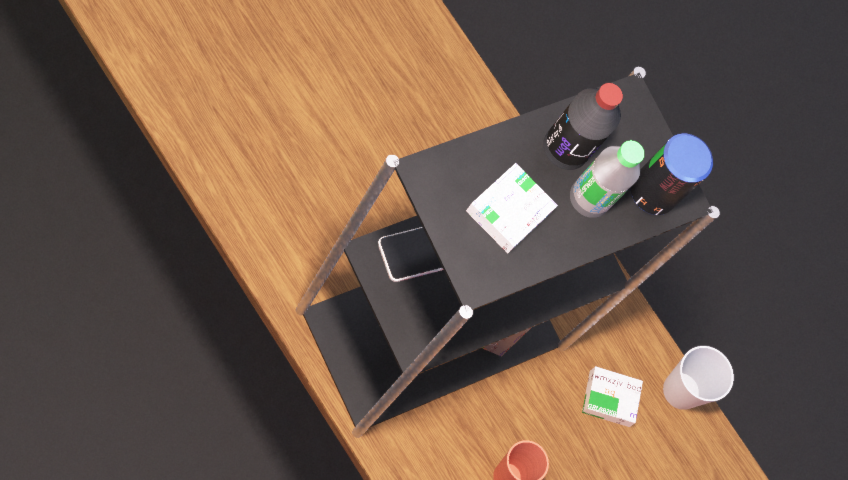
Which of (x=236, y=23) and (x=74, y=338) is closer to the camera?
(x=236, y=23)

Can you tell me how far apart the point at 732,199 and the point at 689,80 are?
0.291 metres

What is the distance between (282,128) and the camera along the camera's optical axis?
282.2 cm

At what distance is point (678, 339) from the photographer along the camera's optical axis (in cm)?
359.9

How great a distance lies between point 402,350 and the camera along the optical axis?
2.406 metres

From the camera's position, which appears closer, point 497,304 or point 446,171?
point 446,171

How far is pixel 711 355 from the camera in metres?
2.779

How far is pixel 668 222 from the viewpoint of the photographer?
2.236 m

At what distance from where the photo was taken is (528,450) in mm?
2654

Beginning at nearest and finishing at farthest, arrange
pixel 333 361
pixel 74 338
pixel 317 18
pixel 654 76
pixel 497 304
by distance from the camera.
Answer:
pixel 497 304, pixel 333 361, pixel 317 18, pixel 74 338, pixel 654 76

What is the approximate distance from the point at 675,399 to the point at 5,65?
152.5 cm

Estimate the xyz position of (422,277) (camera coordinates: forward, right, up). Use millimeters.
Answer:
(2452, -2, -54)

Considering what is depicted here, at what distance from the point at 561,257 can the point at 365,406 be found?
620 millimetres

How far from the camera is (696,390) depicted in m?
2.844

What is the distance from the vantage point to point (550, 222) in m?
2.191

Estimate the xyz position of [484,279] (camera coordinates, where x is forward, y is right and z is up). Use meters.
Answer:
(2.140, 0.076, -0.049)

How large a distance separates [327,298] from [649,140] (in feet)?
2.259

